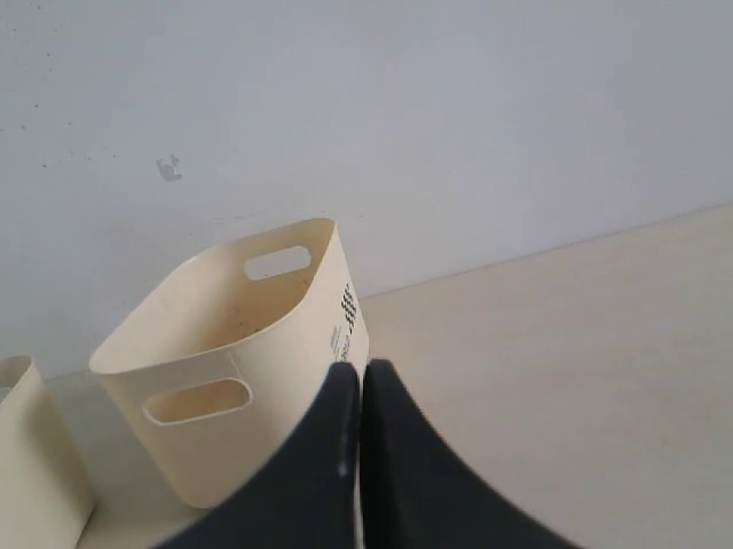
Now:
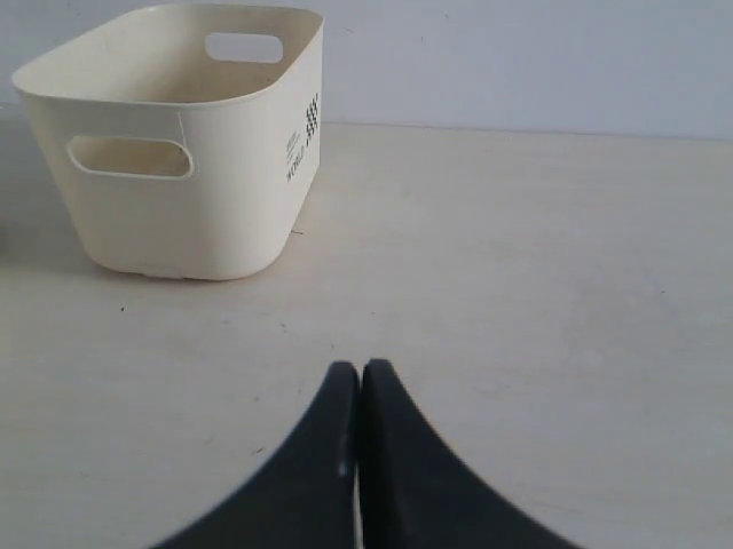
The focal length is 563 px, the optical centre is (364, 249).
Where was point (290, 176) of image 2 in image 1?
hidden
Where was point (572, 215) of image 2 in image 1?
[622, 321]
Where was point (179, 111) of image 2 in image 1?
[229, 351]
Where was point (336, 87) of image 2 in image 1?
[365, 266]
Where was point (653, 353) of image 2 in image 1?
out of view
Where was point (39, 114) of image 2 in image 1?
[116, 389]
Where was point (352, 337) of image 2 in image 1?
hidden
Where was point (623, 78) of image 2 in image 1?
[622, 177]
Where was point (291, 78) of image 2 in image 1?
[317, 286]
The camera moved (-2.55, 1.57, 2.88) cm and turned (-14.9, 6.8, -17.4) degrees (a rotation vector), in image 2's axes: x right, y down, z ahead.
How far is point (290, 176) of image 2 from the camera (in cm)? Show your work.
Match in image 1: hidden, so can't triangulate
Estimated depth ≈ 41.9 cm
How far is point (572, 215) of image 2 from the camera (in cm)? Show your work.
Match in image 1: (622, 321)
Lens distortion: small
Without the rotation = (622, 321) rotated by (14.9, -6.8, 17.4) degrees = (533, 236)
Parallax in x = 533 - 572 = -39 px
Pixels from centre = 533 - 364 = 169 px
Depth = (focal length · move right - pixels from centre · move ahead) / parallax = (563 · (-2.55) - 169 · 2.88) / (-39) = (-1435.65 - 486.72) / (-39) = -1922.37 / (-39) = 49.3 cm
